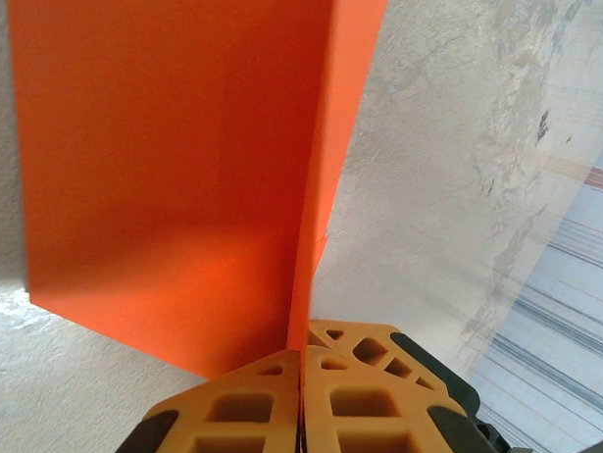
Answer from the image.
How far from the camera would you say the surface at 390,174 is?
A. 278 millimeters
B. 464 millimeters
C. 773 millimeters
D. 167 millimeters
D.

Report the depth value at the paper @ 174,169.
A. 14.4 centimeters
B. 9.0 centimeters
B.

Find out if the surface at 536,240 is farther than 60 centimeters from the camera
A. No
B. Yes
A.

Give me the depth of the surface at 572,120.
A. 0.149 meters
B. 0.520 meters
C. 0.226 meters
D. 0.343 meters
D.

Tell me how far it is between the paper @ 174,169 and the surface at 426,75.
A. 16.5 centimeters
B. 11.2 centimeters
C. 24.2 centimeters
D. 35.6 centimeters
B.

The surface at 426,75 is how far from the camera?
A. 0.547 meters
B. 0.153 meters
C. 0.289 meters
B.

